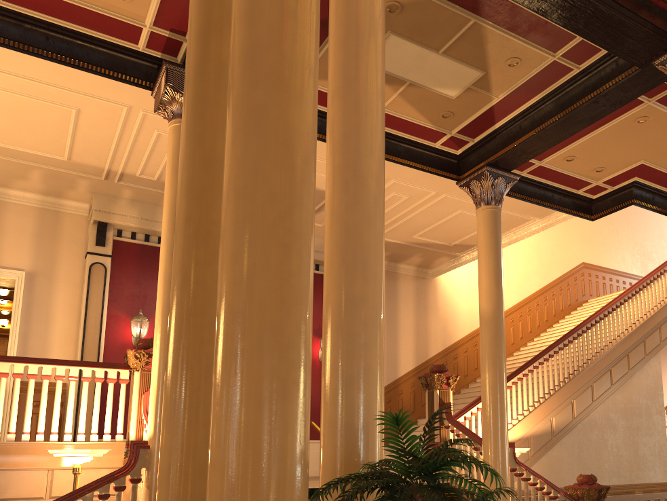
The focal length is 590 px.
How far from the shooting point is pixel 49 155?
9.40 meters

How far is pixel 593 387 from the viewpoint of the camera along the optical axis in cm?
1037

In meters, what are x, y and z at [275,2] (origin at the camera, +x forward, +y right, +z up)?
(2.45, -0.22, 0.92)

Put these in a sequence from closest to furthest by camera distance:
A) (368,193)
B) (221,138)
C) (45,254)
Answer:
(221,138) < (368,193) < (45,254)

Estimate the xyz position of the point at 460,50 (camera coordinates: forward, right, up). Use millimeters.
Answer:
(6729, 1352, 2121)

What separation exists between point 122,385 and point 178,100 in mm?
3154

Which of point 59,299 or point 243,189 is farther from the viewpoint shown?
point 59,299

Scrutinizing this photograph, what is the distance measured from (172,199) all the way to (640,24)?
4855 mm

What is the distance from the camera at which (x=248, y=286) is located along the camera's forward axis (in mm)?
2074

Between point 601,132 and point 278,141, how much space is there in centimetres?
710

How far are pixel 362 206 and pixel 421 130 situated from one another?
16.8 ft

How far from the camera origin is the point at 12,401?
20.6 feet

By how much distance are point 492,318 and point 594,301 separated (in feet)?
31.9

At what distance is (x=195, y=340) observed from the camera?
108 inches

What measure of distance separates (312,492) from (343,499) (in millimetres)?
5464

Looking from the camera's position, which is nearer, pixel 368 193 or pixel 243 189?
pixel 243 189

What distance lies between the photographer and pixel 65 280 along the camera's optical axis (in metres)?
10.5

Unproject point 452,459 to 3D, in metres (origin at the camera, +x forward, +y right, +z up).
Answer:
(2.17, 0.47, -0.81)

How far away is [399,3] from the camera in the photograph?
20.1 ft

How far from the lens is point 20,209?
34.7ft

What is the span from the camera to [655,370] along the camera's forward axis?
11371 mm

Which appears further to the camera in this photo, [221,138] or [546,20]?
[546,20]

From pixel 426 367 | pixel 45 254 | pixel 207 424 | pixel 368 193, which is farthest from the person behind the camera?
pixel 426 367
